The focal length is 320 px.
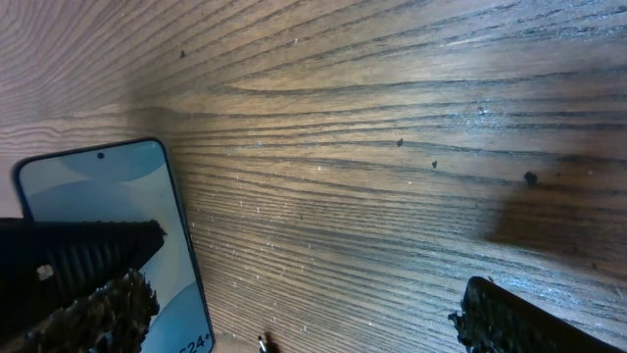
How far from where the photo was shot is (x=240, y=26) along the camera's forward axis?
15.3 centimetres

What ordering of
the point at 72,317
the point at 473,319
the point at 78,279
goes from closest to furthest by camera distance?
1. the point at 72,317
2. the point at 473,319
3. the point at 78,279

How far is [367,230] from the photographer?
0.14 meters

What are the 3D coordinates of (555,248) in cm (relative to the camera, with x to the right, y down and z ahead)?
(7.9, 2.4, 10.1)

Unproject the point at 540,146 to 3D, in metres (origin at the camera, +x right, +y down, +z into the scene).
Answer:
(0.071, -0.009, 0.098)

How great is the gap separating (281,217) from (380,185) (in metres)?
0.06

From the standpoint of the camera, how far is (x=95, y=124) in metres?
0.26

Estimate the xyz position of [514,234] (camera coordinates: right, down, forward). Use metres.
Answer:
(0.069, 0.020, 0.107)

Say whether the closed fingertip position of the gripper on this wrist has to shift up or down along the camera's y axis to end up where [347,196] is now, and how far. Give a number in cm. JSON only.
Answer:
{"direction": "up", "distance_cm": 2.5}

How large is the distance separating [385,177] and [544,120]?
0.181 ft

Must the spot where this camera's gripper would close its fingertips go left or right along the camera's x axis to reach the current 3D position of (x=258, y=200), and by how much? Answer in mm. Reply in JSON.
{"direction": "left", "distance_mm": 28}

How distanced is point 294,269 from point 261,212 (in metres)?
0.04

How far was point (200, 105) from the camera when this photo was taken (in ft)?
0.59

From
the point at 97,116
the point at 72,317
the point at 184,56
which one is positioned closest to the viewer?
the point at 72,317

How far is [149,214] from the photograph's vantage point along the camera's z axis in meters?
0.19

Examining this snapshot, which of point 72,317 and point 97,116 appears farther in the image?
point 97,116

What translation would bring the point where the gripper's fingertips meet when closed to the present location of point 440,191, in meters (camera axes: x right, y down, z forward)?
(0.048, -0.029, 0.023)

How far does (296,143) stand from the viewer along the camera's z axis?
149mm

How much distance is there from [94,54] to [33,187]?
0.14 meters

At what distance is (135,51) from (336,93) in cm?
15.2

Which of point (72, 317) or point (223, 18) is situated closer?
point (72, 317)

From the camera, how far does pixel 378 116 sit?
124mm

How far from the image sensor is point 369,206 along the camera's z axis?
0.444ft

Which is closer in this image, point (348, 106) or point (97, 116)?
point (348, 106)

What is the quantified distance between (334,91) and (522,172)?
0.07 m

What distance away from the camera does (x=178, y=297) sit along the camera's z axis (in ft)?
0.66

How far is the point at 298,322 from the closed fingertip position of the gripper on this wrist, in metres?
0.09
